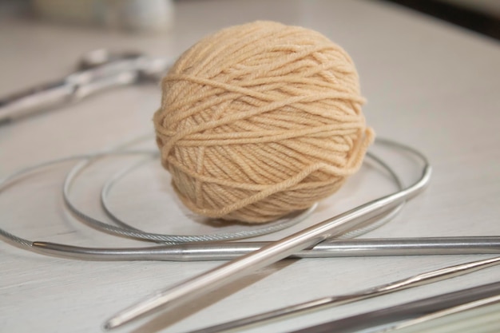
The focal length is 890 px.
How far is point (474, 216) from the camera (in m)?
0.324
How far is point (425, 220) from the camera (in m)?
0.322
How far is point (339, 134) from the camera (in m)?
0.299
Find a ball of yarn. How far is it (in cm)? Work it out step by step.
Pixel: (261, 122)
Endpoints: (162, 162), (357, 82)
Apparent size = √((357 - 162)² + (162 - 82)²) = 211 px
True size ≈ 7.0 cm
Distance = focal length × true size / apparent size = 890 × 7.0 / 211 = 29.5 cm
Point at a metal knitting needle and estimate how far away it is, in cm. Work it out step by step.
Pixel: (271, 252)
Endpoints: (104, 327), (430, 176)
Apparent size = √((430 - 104)² + (327 - 176)²) = 359 px
True size ≈ 11.4 cm
Distance = focal length × true size / apparent size = 890 × 11.4 / 359 = 28.3 cm
